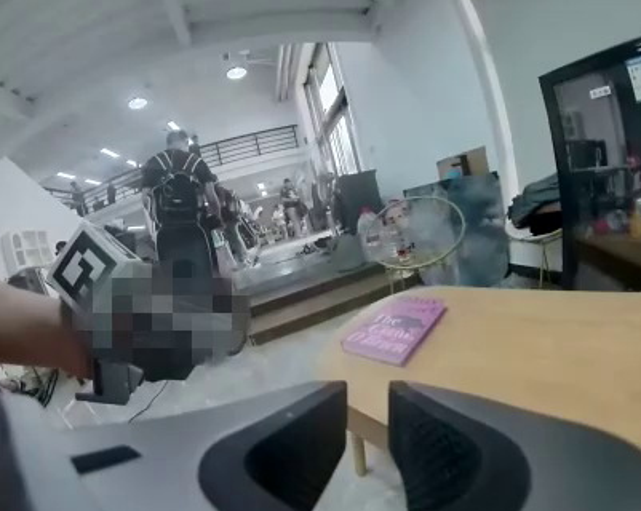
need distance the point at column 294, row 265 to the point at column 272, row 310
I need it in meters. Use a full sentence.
The distance separating the point at column 294, row 265 and the point at column 272, row 310 is roughly 0.787 m.
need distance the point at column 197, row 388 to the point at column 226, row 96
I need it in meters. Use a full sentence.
The distance separating the point at column 197, row 388 and the point at column 226, row 96 is roughly 7.406 m.
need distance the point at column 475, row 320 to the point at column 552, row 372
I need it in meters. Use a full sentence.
The distance separating the point at column 475, row 320 and the point at column 552, row 372 is roughly 0.230 m.
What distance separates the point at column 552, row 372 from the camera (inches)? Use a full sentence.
The point at column 552, row 372 sits 9.8 in from the camera.
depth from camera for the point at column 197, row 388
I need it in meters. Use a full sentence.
The distance between the lens and the point at column 197, row 388 is 1.385 m.
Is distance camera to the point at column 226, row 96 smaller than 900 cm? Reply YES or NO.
YES
